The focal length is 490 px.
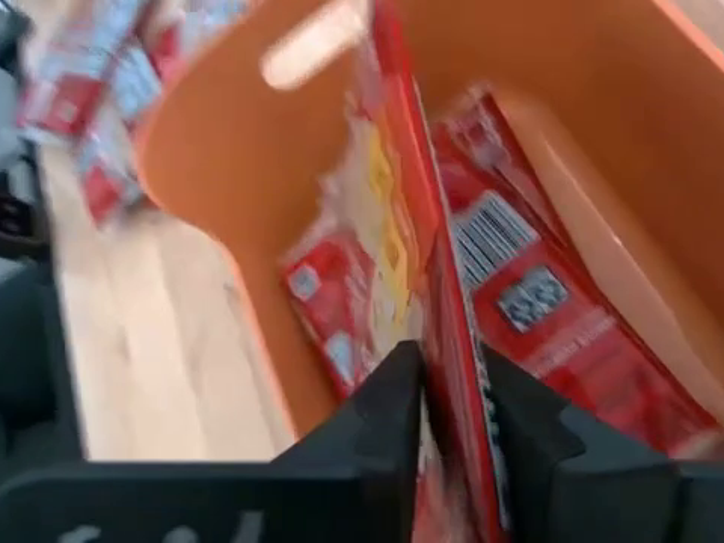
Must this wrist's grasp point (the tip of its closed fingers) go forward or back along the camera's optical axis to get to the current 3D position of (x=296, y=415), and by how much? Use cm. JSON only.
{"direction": "forward", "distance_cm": 9.3}

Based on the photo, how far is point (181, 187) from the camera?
22.3 cm

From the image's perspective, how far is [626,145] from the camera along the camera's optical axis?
191 mm

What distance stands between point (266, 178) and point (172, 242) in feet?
0.47

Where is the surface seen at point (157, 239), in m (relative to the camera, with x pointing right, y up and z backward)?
(-0.151, 0.024, -0.376)

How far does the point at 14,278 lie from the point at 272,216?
726 mm

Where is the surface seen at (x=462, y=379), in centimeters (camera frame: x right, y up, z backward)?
(1.6, -1.7, -7.6)

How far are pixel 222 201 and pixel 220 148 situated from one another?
0.96 inches

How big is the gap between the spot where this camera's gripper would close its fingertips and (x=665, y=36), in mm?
110

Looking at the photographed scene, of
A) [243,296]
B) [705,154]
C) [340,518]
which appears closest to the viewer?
[340,518]

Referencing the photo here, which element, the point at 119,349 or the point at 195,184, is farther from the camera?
the point at 119,349

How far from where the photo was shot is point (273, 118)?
24.2cm

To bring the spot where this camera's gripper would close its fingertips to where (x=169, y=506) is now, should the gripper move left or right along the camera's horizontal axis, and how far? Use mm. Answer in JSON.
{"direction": "left", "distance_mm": 33}

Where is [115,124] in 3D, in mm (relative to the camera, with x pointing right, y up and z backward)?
(-190, 114, -393)

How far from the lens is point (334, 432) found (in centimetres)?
6.5

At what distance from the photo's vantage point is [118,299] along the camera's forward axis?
381 mm

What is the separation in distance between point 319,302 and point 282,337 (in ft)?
0.08

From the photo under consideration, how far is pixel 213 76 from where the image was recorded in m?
0.22

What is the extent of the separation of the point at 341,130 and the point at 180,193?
3.49 inches

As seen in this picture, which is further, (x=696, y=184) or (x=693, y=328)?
(x=693, y=328)

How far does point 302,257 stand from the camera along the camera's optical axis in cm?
24.8

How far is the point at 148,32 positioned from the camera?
434 mm

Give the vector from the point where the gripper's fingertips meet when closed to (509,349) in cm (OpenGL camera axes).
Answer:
(4.3, -1.4, -9.3)

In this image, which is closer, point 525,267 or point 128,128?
point 525,267

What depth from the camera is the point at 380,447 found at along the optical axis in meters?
0.06

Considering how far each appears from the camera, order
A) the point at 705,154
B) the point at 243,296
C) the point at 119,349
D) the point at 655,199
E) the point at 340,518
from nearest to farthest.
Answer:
the point at 340,518
the point at 705,154
the point at 655,199
the point at 243,296
the point at 119,349

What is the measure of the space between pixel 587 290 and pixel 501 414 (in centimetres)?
14.4
